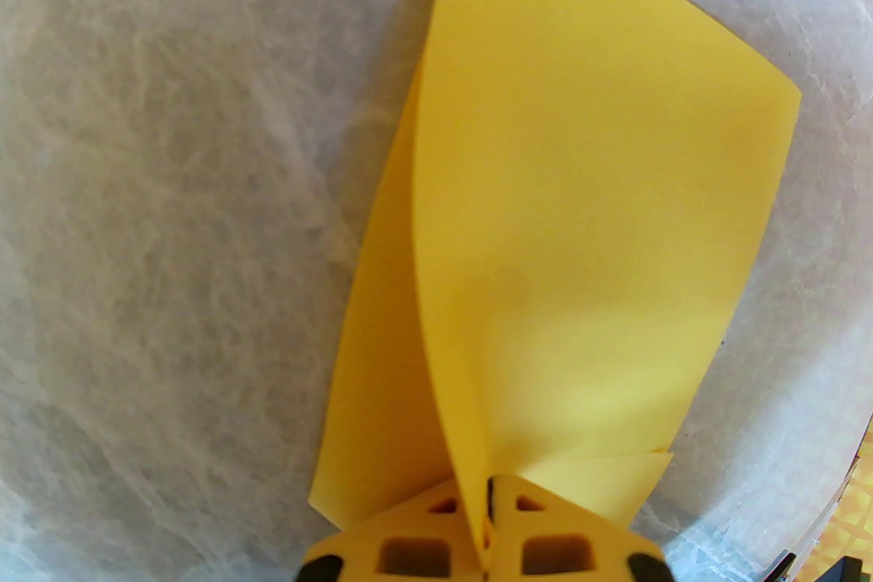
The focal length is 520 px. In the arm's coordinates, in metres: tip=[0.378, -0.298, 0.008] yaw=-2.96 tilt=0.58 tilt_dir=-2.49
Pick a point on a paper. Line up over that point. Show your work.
Paper: at (600, 145)
Spot straight below the gripper: (443, 471)
Error right in the picture ≈ 0.027 m
Error up in the picture ≈ 0.060 m
Picture right, in the arm's axes = (cos(yaw), sin(yaw)) = (cos(-2.96), sin(-2.96)) = (-0.984, -0.181)
Picture up, in the arm's axes = (-sin(yaw), cos(yaw)) = (0.181, -0.984)
Move = error right × picture right + error up × picture up = 0.027 × (-0.984, -0.181) + 0.060 × (0.181, -0.984) = (-0.016, -0.064) m
Goal = tip + move = (0.378, -0.298) + (-0.016, -0.064) = (0.362, -0.362) m
Length of the move = √((-0.016)² + (-0.064)²) = 0.066 m
Lined up before moving (within 0.02 m)? 0.066 ≥ 0.02, so no
